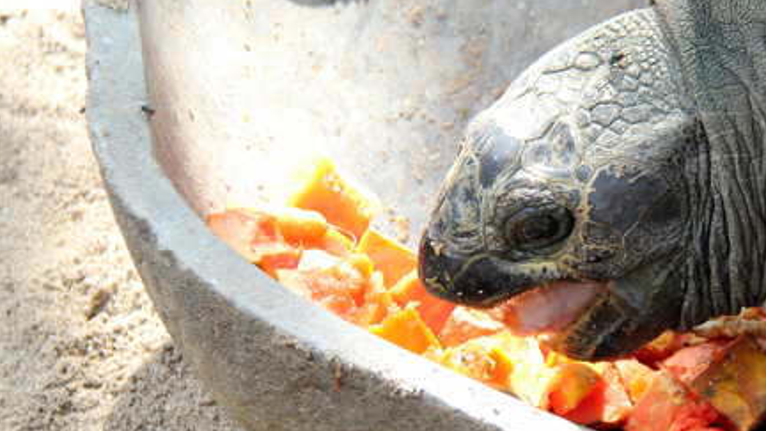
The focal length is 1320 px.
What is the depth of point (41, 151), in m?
0.716
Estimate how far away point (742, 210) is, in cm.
54.2
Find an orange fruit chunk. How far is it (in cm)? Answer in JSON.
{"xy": [334, 197], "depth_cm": 64.0}
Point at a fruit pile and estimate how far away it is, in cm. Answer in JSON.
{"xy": [493, 355], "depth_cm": 57.5}
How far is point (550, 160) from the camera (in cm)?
51.1
